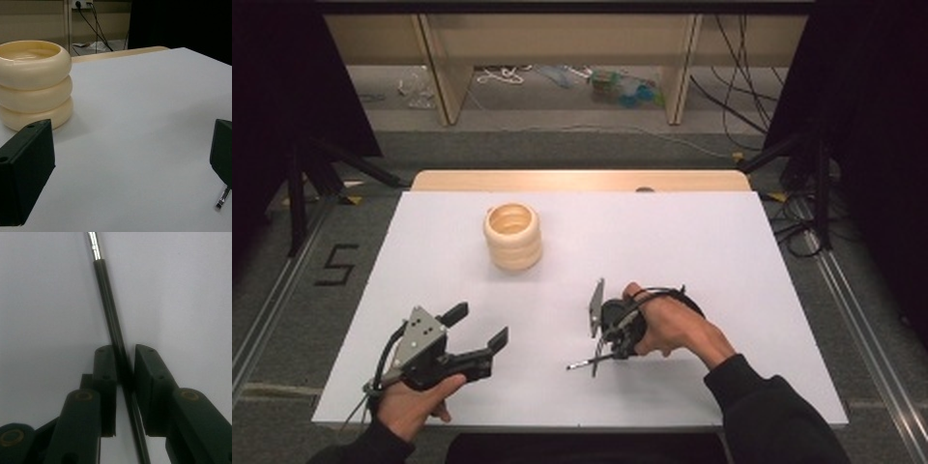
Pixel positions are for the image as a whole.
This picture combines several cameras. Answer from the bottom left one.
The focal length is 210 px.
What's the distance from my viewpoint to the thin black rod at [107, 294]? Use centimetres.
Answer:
about 10.6 centimetres
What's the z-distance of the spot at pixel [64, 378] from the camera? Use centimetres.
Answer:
about 11.3 centimetres
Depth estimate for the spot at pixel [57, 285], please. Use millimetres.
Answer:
about 106 millimetres
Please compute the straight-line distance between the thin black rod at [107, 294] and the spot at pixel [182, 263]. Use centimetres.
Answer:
about 4.0 centimetres
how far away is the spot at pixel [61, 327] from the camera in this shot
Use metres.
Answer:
about 0.109 metres
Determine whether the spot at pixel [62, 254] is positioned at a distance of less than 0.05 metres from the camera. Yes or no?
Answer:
no
